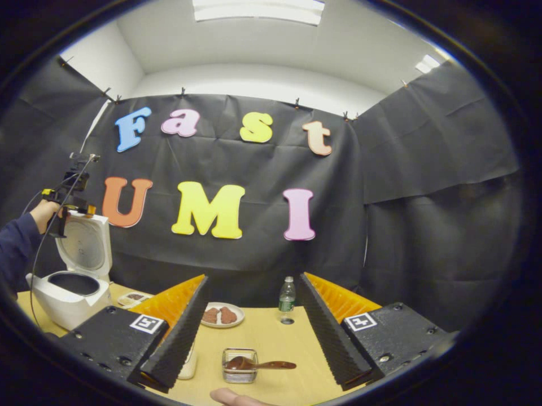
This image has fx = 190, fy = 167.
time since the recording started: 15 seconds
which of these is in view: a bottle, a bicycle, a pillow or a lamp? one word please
bottle
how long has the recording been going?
it's been going for 15 seconds.
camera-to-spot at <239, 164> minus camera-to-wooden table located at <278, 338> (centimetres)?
52.5cm
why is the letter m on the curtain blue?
the m on the curtain is actually yellow, not blue.
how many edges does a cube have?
a cube has 12 edges.
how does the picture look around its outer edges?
dark and rounded, like a fisheye view
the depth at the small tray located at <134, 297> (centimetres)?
51.2cm
